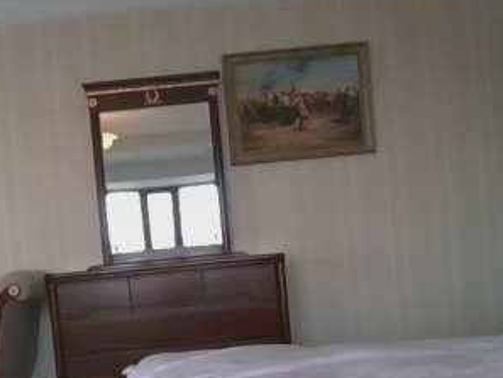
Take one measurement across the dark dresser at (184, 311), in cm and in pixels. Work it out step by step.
True size ≈ 112.6 cm
Opposite edges: (53, 327), (287, 300)
Apparent size = √((287 − 53)² + (327 − 300)²) = 236 px
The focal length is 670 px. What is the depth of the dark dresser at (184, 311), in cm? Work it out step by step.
Depth = focal length × true size / apparent size = 670 × 112.6 / 236 = 319.7 cm
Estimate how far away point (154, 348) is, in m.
3.201
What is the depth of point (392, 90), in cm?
364.7
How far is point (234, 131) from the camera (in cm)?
363.6
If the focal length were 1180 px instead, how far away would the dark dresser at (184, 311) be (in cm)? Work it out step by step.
Depth = focal length × true size / apparent size = 1180 × 112.6 / 236 = 563.0 cm
